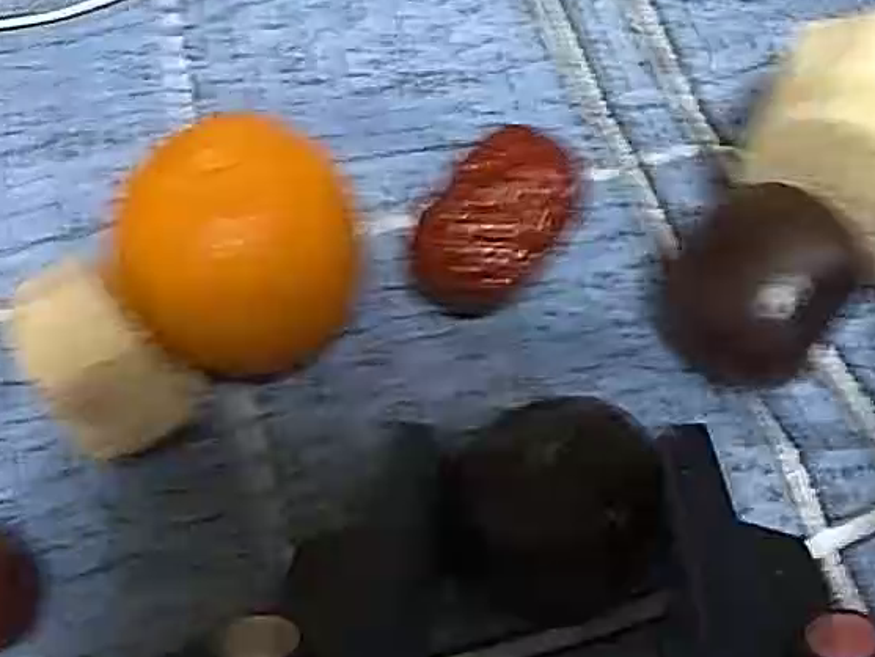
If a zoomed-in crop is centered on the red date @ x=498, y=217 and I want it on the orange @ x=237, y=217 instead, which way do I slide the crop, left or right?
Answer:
left
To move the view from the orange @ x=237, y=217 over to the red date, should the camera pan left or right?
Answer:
right
